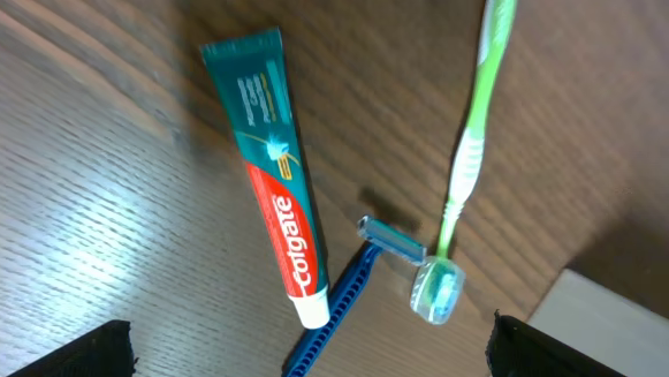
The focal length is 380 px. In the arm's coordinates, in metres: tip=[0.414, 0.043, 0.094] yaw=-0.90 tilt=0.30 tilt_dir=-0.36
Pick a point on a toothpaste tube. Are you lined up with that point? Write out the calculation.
Toothpaste tube: at (245, 65)
Spot straight below the gripper: (250, 213)
Gap right in the picture ≈ -0.001 m
Gap up in the picture ≈ 0.070 m
Picture right, in the arm's axes = (cos(yaw), sin(yaw)) = (cos(-0.90), sin(-0.90)) = (0.622, -0.783)
Picture up, in the arm's axes = (-sin(yaw), cos(yaw)) = (0.783, 0.622)
Move = gap right * picture right + gap up * picture up = -0.001 * (0.622, -0.783) + 0.070 * (0.783, 0.622) = (0.054, 0.044) m
Target = tip + move = (0.414, 0.043) + (0.054, 0.044) = (0.468, 0.087) m
Length of the move = sqrt(0.054^2 + 0.044^2) = 0.070 m
Lined up (within 0.02 m)? 0.070 >= 0.02, so no
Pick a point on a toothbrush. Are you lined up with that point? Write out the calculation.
Toothbrush: at (499, 15)
Spot straight below the gripper: (250, 213)
Gap right in the picture ≈ 0.120 m
Gap up in the picture ≈ 0.095 m
Picture right, in the arm's axes = (cos(yaw), sin(yaw)) = (cos(-0.90), sin(-0.90)) = (0.622, -0.783)
Picture up, in the arm's axes = (-sin(yaw), cos(yaw)) = (0.783, 0.622)
Move = gap right * picture right + gap up * picture up = 0.120 * (0.622, -0.783) + 0.095 * (0.783, 0.622) = (0.149, -0.035) m
Target = tip + move = (0.414, 0.043) + (0.149, -0.035) = (0.563, 0.008) m
Length of the move = sqrt(0.149^2 + (-0.035)^2) = 0.153 m
Lined up (within 0.02 m)? 0.153 >= 0.02, so no
